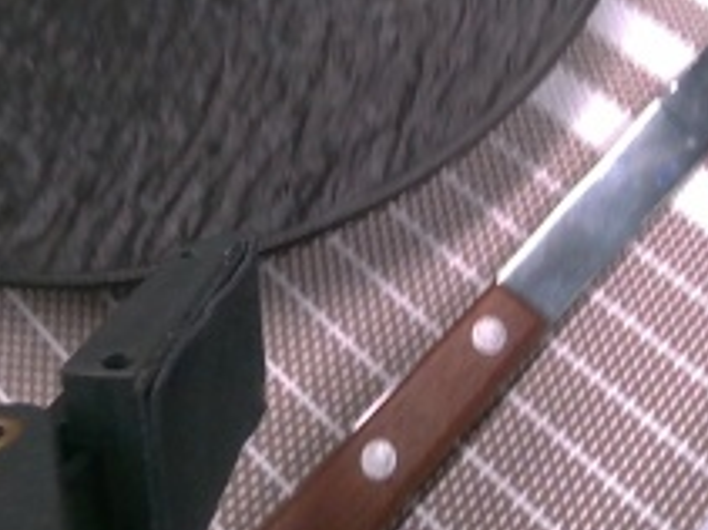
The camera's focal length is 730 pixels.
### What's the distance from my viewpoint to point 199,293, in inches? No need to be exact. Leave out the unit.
3

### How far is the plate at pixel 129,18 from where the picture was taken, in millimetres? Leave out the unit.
155

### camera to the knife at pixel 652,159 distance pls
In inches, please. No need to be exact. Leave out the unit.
5

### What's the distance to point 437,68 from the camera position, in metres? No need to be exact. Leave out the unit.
0.13

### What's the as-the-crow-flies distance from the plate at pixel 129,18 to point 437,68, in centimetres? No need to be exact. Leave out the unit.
7

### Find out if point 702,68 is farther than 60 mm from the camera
Yes.

